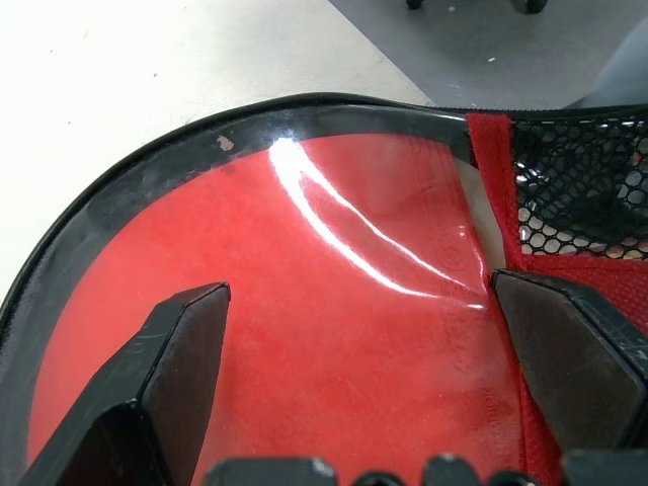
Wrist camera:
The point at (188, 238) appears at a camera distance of 129 mm.
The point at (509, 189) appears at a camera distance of 112 mm.
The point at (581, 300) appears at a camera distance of 75 mm.
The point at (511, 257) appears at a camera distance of 109 mm.
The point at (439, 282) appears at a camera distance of 114 mm.
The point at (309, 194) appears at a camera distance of 130 mm.
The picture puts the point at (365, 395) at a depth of 103 mm.
